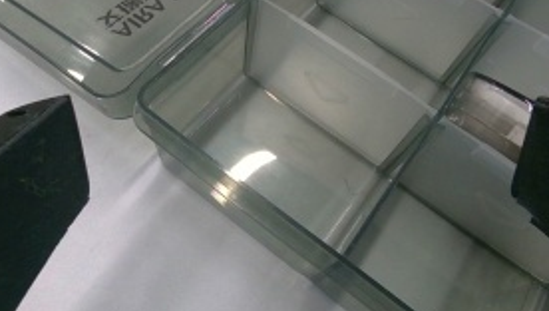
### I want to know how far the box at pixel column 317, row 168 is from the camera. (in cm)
15.2 centimeters

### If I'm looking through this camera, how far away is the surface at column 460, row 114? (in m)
0.124 meters

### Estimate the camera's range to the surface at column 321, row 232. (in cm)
14.2 centimeters

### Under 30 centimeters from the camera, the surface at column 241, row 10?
yes

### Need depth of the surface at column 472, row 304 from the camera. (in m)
0.138 meters

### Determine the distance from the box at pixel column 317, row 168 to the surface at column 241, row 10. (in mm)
59 millimeters

